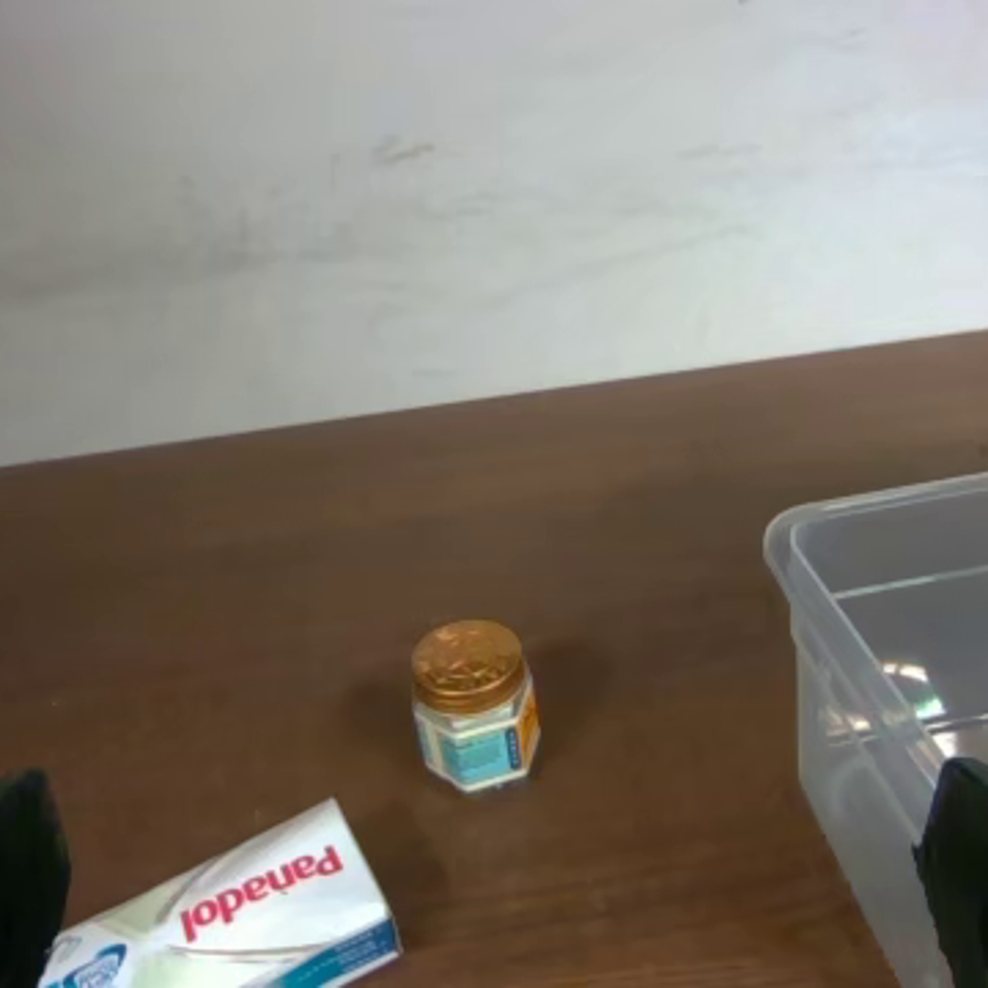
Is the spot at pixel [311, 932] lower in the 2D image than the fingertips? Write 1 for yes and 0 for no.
1.
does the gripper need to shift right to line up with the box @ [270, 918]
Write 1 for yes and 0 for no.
0
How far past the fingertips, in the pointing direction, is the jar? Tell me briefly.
The jar is 170 mm ahead.
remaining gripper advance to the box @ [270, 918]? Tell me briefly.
107 mm more.
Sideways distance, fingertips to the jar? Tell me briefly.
Looks like 7 mm left.
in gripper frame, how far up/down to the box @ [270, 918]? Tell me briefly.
Move the gripper 152 mm down.
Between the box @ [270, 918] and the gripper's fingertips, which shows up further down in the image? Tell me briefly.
The box @ [270, 918] is further down in the image.
